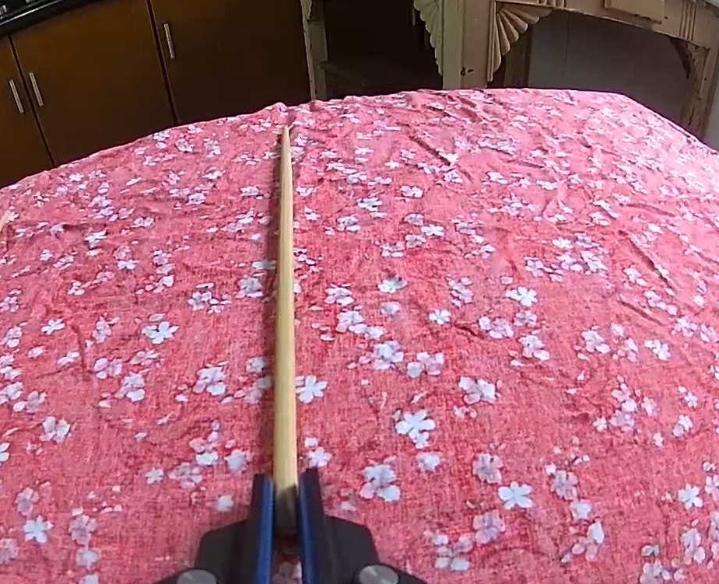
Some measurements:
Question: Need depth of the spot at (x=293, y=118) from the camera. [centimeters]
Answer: 32.0

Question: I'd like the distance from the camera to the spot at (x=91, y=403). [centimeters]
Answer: 13.8

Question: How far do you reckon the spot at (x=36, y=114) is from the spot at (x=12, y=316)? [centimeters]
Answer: 118.8

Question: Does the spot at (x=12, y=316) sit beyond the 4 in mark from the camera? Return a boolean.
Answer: true

